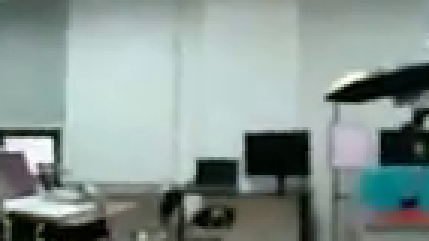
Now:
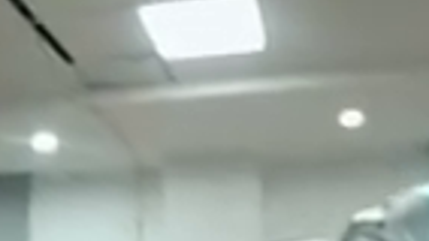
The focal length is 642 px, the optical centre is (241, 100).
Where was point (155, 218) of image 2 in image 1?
[194, 40]
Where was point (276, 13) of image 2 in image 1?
out of view
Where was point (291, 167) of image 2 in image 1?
out of view
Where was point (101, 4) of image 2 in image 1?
out of view
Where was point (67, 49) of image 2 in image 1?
out of view
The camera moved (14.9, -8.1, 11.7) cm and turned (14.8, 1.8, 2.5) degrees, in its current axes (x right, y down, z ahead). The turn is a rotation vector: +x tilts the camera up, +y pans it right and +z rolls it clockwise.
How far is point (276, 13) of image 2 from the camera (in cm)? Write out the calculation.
Same point in image 1: out of view, so can't triangulate
Depth ≈ 334.2 cm
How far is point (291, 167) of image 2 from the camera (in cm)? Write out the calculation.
Same point in image 1: out of view, so can't triangulate
Depth ≈ 513.6 cm
